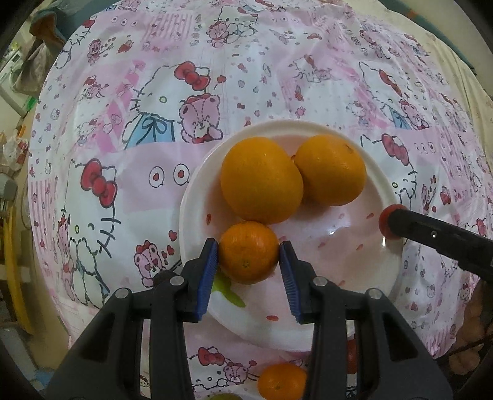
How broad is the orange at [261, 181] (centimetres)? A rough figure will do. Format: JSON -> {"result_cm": 5}
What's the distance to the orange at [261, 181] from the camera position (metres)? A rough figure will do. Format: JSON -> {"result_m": 0.12}
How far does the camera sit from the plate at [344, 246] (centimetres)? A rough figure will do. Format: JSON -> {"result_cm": 16}
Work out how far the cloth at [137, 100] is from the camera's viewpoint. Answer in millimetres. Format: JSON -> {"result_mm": 167}
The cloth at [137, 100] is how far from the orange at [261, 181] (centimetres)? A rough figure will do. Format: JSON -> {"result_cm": 17}
